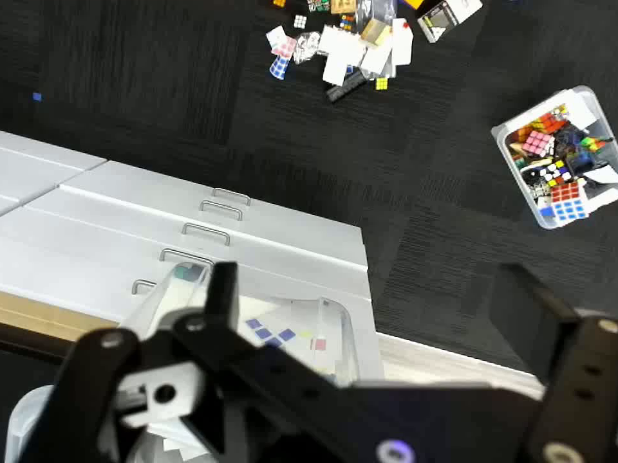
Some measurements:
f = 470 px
Give a pixel on any bin, and its distance along the optical axis in cm. Write "unknown" for anything that's not in the picture.
(336, 328), 53.2 cm

